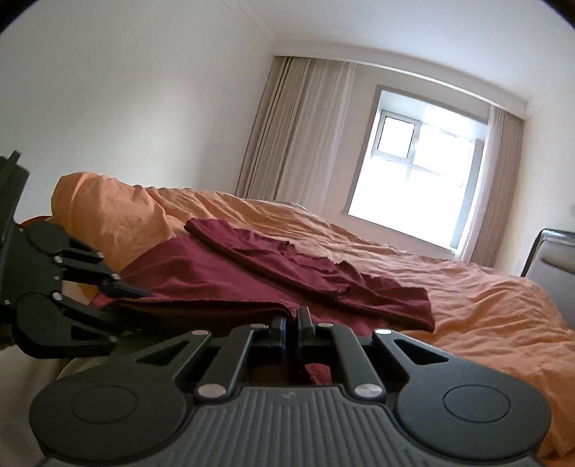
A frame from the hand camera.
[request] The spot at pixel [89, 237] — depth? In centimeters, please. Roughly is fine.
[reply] 41 centimeters.
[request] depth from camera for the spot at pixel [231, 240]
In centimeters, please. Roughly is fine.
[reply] 58 centimeters.
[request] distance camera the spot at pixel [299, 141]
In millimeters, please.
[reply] 2982 millimeters.
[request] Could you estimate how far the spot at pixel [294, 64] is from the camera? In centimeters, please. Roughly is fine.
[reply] 282 centimeters.
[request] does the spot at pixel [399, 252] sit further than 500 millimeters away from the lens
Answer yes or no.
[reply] Yes.
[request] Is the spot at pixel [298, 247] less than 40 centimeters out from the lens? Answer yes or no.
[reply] No.
